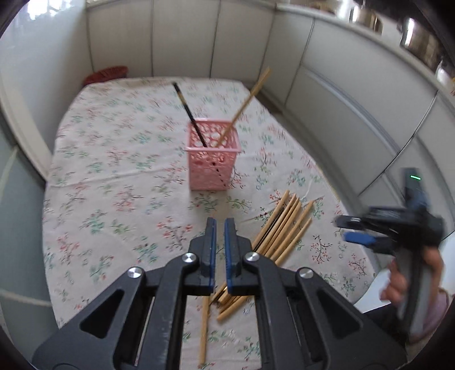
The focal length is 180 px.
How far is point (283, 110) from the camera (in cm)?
107.6
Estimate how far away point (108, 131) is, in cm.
35.7
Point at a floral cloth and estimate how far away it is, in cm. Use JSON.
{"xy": [121, 206], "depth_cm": 26.1}
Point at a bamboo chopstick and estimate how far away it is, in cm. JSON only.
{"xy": [202, 326], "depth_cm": 17.0}
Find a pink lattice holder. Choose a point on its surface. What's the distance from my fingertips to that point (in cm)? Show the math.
Where the fingertips would meet: at (219, 225), depth ≈ 13.1 cm
Pink lattice holder: at (210, 165), depth ≈ 25.0 cm
Ahead = object depth − fingertip depth = 25.0 − 13.1 = 11.9 cm
Right of the fingertips ≈ -1.3 cm
Down from the fingertips ≈ -5.5 cm
Straight-line distance = √(ahead² + right² + down²) = √(11.9² + (-1.3)² + (-5.5)²) = 13.2 cm
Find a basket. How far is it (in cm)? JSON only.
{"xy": [109, 73], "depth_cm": 73.4}
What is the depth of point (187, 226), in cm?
26.1
